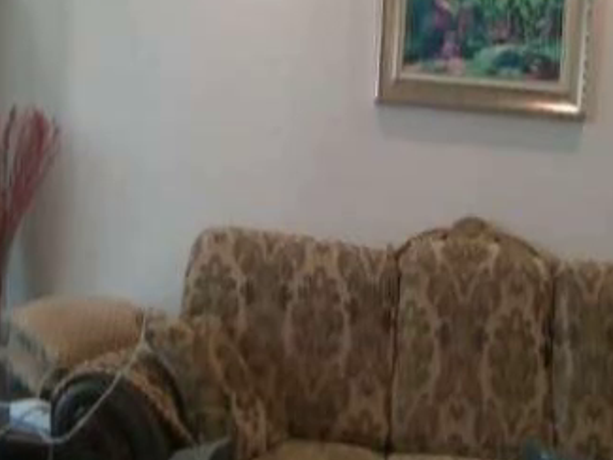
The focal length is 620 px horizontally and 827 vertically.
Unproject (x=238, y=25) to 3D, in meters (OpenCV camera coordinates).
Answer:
(-0.257, -0.594, 2.415)

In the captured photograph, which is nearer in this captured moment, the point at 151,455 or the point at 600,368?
the point at 151,455

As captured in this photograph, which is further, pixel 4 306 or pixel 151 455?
pixel 4 306

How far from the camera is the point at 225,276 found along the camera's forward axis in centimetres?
208.2

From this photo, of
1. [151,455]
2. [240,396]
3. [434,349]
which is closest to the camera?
[151,455]

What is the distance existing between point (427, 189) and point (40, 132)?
4.984ft

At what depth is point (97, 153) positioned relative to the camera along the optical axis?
2483mm

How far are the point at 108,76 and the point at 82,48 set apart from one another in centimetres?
13.9

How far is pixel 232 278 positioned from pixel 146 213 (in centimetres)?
55.3

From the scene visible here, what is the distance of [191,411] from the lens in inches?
63.84

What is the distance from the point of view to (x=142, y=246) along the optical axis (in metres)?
2.445

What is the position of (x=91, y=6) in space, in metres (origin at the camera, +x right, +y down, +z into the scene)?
(-0.844, -0.663, 2.504)

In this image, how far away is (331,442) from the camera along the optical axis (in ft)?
6.298

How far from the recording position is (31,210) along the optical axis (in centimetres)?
251.8

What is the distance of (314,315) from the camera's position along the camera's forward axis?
2026 millimetres

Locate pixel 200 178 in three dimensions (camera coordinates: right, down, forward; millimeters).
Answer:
(-403, -151, 2419)

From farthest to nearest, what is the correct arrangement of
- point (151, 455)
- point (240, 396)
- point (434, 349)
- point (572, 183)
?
point (572, 183) > point (434, 349) > point (240, 396) > point (151, 455)

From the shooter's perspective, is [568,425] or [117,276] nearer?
[568,425]

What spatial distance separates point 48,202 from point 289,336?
1137 millimetres

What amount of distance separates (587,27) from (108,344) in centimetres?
187.8

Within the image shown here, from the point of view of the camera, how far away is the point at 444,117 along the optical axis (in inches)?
90.53

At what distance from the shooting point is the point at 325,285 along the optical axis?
2044 mm

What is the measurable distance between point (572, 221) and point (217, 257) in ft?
4.255
